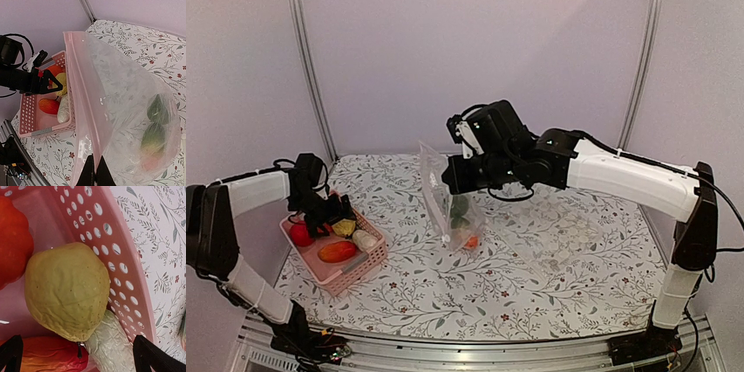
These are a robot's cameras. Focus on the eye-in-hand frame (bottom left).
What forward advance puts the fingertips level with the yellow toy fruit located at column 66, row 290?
5 millimeters

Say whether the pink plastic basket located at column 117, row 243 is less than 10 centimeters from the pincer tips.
yes

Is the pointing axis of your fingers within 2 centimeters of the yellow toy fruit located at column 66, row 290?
no

